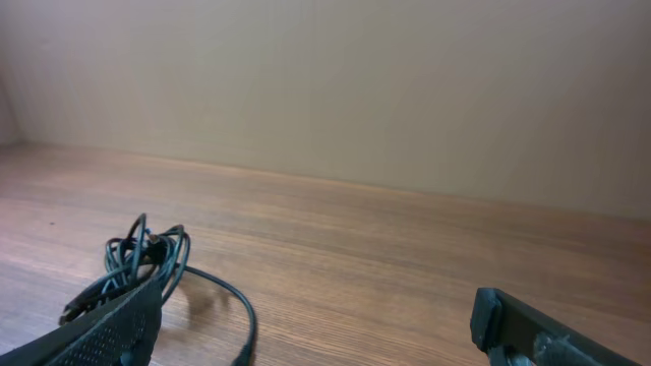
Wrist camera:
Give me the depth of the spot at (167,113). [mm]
717
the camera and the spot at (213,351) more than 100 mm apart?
Yes.
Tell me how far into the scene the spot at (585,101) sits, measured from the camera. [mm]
493
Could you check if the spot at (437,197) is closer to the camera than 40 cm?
No.
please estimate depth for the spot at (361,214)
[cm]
53.9
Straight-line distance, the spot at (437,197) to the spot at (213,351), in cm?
44.5
